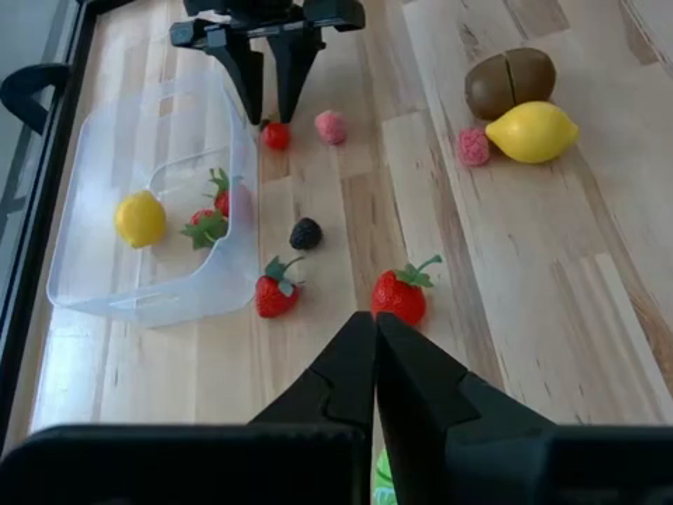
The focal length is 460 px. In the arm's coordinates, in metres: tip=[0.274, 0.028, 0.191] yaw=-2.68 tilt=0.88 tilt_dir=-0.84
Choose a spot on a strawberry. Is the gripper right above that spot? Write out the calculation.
Strawberry: at (211, 216)
Where the gripper would land: (458, 431)
Gap right in the image ≈ -0.190 m
Gap up in the image ≈ 0.184 m
Image right, in the arm's axes = (cos(yaw), sin(yaw)) = (cos(-2.68), sin(-2.68)) = (-0.895, -0.445)
Image up, in the arm's axes = (-sin(yaw), cos(yaw)) = (0.445, -0.895)
Move = gap right × image right + gap up × image up = -0.190 × (-0.895, -0.445) + 0.184 × (0.445, -0.895) = (0.252, -0.080) m
Target = tip + move = (0.274, 0.028) + (0.252, -0.080) = (0.526, -0.052) m
Distance to move = √(0.252² + (-0.080)²) = 0.264 m
Lined up (within 0.02 m)? 0.264 ≥ 0.02, so no
